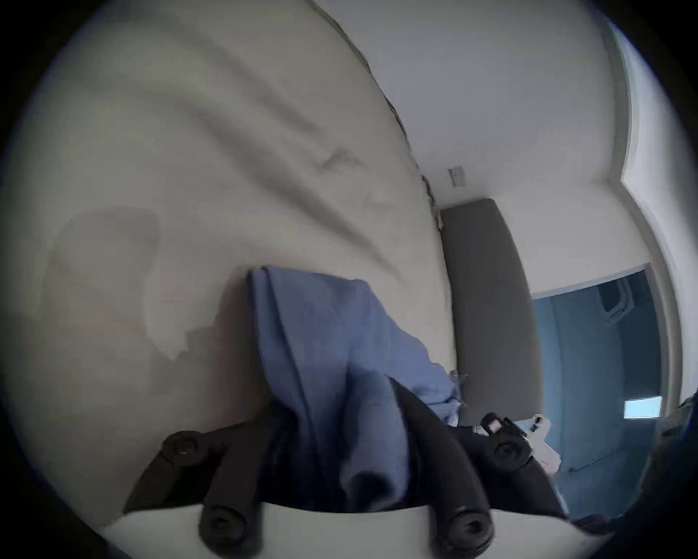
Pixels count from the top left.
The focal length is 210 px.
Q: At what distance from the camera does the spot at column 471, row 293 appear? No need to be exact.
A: about 1.07m
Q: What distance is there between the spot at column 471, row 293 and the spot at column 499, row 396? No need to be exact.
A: about 0.59m
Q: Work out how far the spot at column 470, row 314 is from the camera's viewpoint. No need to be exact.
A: about 1.01m
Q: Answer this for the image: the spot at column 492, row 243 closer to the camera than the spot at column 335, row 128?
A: nope
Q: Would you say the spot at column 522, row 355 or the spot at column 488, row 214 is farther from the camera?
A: the spot at column 488, row 214
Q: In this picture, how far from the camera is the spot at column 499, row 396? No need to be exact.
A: about 0.73m
